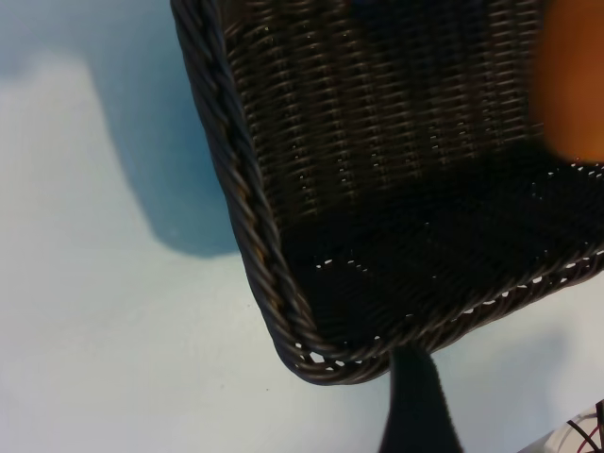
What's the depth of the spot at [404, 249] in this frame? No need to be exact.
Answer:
211 millimetres
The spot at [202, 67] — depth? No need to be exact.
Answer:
138 millimetres
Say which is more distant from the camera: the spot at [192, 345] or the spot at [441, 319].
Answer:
the spot at [192, 345]
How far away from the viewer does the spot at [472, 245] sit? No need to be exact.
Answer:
203 millimetres
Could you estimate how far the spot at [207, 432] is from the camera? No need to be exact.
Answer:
225 millimetres
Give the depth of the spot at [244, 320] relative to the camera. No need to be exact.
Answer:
221 millimetres
